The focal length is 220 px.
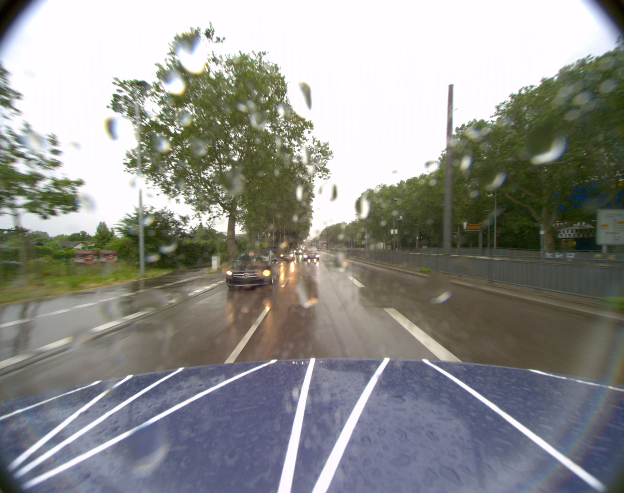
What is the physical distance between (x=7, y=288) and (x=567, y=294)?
17.9 m

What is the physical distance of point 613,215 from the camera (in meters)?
19.7

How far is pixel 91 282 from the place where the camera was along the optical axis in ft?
30.7

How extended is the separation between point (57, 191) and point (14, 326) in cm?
538

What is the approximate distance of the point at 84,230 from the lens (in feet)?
164

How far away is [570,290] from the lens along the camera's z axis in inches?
201

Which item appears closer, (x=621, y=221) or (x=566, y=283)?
(x=566, y=283)

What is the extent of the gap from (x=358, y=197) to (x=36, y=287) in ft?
254

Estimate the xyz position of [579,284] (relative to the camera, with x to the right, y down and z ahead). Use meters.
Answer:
(5.99, 0.81, 4.93)

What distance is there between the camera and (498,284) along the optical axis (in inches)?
274

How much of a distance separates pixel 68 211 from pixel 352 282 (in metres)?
11.3

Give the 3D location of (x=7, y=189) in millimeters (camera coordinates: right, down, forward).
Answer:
(-8921, -1742, 6398)

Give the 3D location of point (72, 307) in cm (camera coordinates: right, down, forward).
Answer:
(-677, 164, 617)

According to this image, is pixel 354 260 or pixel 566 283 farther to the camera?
pixel 354 260

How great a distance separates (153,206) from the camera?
15902 mm

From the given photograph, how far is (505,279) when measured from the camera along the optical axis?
22.1 ft

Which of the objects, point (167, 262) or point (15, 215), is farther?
point (167, 262)

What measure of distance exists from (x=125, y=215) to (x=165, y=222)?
9.94 ft

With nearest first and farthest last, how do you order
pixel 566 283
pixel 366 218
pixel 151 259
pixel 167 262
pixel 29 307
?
pixel 566 283
pixel 29 307
pixel 151 259
pixel 167 262
pixel 366 218

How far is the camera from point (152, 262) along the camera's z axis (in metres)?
16.5

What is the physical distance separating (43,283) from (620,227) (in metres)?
40.9

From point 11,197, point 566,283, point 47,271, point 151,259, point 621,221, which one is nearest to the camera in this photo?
point 566,283

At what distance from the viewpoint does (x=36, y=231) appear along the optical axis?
57.0 m
